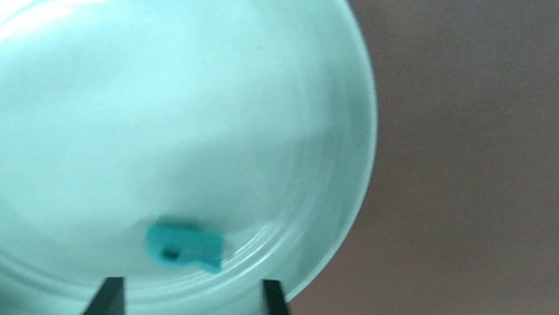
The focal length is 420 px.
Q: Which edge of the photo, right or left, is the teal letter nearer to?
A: left
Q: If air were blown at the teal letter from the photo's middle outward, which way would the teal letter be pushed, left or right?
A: left
